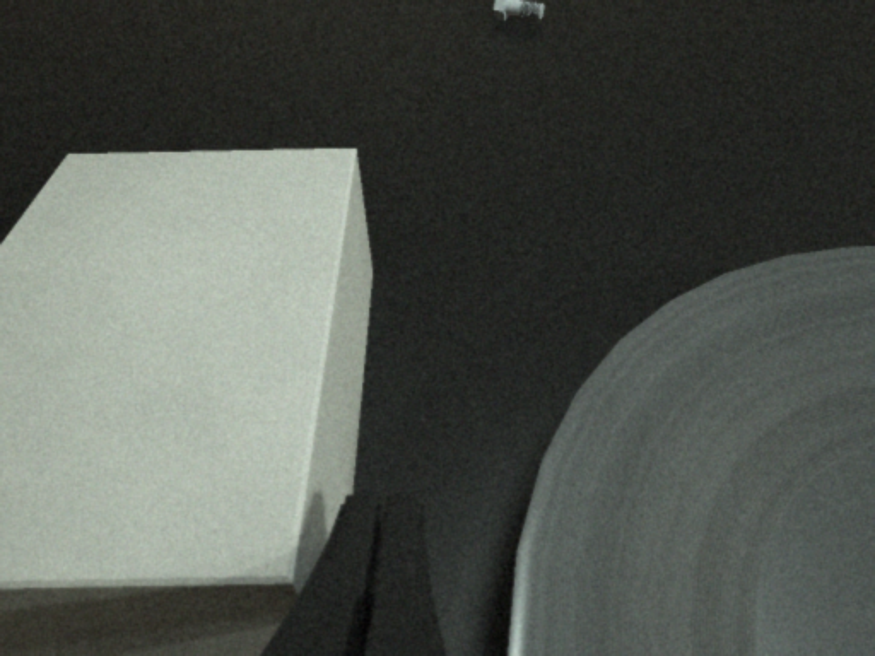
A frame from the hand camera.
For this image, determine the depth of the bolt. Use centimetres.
Estimated at 32.9cm.
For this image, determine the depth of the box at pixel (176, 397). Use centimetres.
Estimated at 10.7cm.
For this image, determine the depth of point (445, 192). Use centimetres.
Estimated at 22.7cm.
